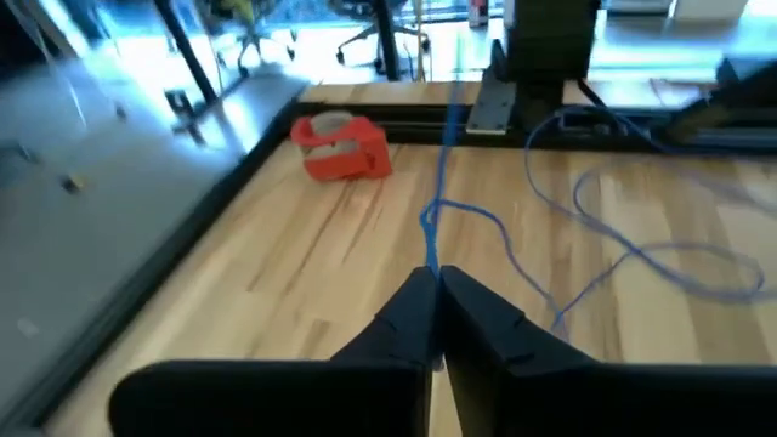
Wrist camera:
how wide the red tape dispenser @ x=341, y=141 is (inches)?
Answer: Roughly 4.2 in.
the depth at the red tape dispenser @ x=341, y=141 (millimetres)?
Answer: About 470 mm.
